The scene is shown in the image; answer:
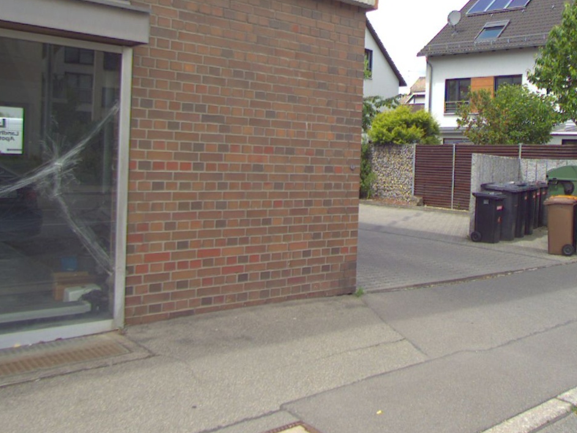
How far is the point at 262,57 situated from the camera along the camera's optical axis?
5636 mm

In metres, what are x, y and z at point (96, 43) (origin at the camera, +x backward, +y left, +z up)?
(-4.76, 1.51, 1.31)

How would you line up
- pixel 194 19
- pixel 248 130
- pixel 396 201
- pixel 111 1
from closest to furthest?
pixel 111 1
pixel 194 19
pixel 248 130
pixel 396 201

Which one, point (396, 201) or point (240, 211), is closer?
point (240, 211)

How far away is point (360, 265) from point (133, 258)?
3.82 m

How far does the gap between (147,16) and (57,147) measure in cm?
117

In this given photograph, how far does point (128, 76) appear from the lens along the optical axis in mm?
4902

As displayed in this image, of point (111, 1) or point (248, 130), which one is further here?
point (248, 130)

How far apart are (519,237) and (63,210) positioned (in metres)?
9.16

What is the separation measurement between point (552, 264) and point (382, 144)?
443 inches

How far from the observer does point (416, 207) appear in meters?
17.6

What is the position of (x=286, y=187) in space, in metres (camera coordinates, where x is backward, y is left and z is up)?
(-5.98, 0.02, 0.28)

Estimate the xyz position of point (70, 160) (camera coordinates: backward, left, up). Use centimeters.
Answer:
(-473, 167, 42)

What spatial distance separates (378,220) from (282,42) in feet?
29.8

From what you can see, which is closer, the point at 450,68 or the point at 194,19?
the point at 194,19

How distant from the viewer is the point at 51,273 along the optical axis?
6.77 meters

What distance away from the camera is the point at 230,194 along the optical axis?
18.3 feet

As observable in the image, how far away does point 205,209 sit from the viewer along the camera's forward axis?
546cm

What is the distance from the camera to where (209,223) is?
18.0ft

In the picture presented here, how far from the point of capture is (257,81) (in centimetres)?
565

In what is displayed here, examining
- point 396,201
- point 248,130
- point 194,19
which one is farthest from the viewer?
point 396,201

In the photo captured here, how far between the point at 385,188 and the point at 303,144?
45.8 feet

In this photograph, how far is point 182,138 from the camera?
5.27 m
